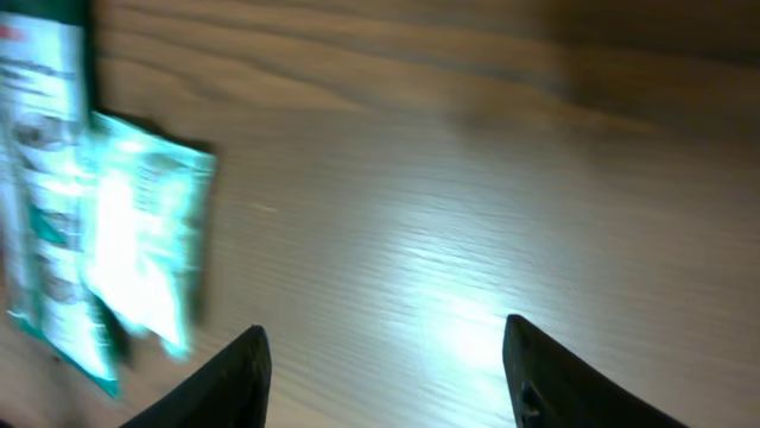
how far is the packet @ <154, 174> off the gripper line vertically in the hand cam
It's 0.6 cm up.
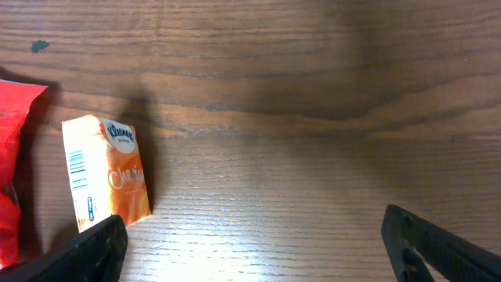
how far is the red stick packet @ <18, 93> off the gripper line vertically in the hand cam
It's 2.3 cm up.
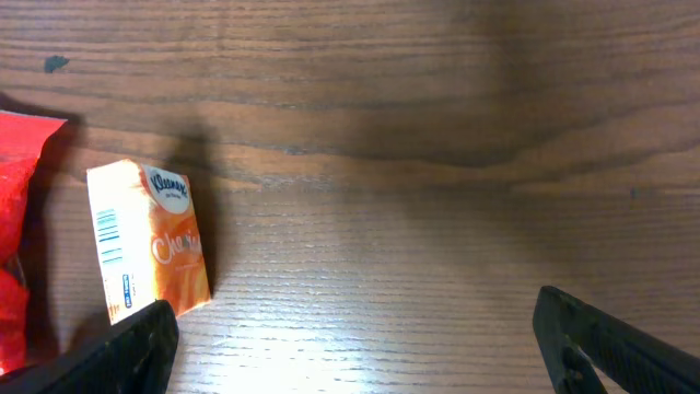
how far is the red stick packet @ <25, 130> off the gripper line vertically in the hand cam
It's 2.3 cm up.
